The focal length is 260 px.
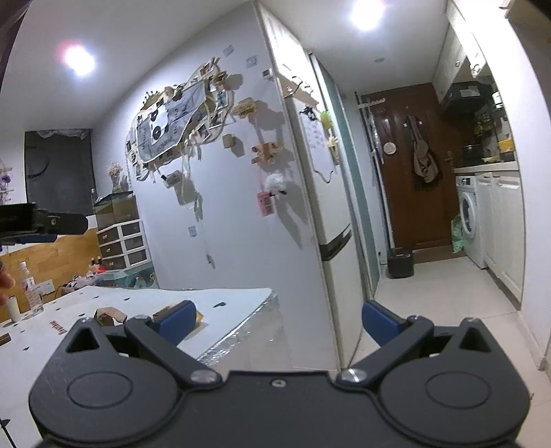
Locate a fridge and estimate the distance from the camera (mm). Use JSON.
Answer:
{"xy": [320, 207], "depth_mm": 1057}

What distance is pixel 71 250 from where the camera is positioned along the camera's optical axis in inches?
56.13

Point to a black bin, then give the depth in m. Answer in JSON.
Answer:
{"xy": [399, 262], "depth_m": 2.200}

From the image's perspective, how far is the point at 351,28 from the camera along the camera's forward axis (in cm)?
123.5

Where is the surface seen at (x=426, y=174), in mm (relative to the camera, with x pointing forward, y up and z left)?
(2486, 730, -1627)

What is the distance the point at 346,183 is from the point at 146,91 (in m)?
1.447

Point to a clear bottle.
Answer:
(31,289)

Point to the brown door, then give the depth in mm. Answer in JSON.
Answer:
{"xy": [413, 165], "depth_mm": 2530}

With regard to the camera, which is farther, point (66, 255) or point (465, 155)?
point (465, 155)

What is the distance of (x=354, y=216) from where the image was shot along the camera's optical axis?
5.403 ft

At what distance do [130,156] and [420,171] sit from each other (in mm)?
2792

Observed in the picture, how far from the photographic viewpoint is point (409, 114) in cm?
243.7

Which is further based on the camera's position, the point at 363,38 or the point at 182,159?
the point at 363,38

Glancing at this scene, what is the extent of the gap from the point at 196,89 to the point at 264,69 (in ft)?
1.301

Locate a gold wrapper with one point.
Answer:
[198, 317]

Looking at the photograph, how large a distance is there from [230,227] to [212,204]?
0.504 feet

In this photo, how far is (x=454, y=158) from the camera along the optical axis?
2.321 metres

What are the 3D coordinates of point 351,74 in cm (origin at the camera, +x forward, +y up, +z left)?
(201.2, 156.6, -66.5)

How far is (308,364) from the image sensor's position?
1204 millimetres

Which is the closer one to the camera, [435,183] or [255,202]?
[255,202]

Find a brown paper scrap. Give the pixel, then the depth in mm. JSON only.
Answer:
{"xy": [108, 314], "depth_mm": 405}

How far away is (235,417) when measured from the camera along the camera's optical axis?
42 millimetres

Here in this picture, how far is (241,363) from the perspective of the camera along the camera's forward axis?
38.3cm
